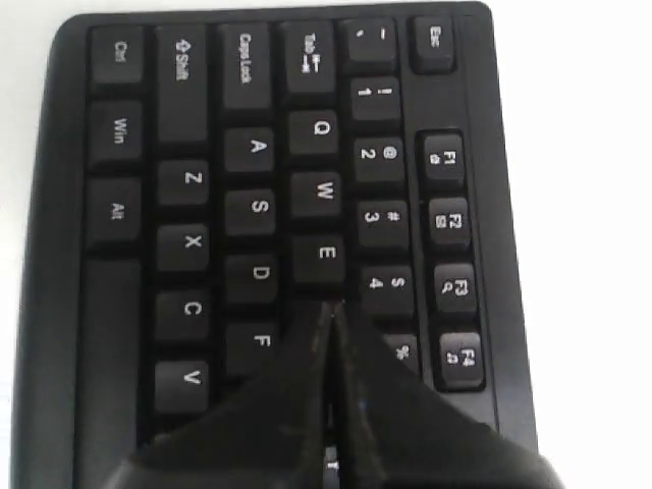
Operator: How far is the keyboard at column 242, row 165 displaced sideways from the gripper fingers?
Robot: left 2.5 cm
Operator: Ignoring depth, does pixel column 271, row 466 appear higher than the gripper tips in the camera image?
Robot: no
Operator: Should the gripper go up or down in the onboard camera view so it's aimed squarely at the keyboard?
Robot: up
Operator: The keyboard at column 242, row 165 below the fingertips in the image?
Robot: no
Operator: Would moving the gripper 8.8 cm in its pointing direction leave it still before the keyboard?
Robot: no
